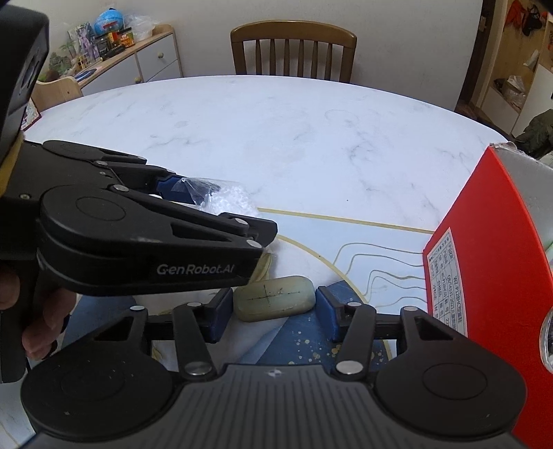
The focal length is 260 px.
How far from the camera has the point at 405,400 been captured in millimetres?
41

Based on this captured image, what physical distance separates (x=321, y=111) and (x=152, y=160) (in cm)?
22.0

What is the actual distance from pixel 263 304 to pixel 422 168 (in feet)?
0.737

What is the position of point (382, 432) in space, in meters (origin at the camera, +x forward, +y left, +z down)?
(0.034, -0.020, 0.038)

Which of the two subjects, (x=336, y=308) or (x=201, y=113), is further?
(x=201, y=113)

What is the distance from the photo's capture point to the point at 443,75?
78.4cm

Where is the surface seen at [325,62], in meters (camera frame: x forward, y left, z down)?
(0.810, -0.191, -0.632)

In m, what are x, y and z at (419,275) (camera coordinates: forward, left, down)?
(0.174, -0.111, 0.035)

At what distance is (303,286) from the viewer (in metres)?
0.156

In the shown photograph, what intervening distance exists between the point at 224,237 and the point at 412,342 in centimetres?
7.6

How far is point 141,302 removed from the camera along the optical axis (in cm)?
16.6

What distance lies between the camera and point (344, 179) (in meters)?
0.235

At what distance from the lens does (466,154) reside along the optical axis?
26.7 cm

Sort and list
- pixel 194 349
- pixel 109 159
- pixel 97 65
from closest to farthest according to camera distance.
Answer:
pixel 194 349 < pixel 109 159 < pixel 97 65

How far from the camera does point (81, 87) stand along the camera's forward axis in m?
0.467

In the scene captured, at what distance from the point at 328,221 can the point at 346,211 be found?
0.064 feet

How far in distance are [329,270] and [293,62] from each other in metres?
0.944

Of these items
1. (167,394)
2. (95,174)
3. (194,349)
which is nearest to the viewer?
(167,394)

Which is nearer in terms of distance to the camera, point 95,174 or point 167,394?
point 167,394

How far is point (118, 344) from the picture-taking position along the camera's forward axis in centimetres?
5.9

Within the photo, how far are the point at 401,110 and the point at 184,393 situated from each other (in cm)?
40.9

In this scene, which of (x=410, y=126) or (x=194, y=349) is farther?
(x=410, y=126)

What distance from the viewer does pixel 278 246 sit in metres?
0.193
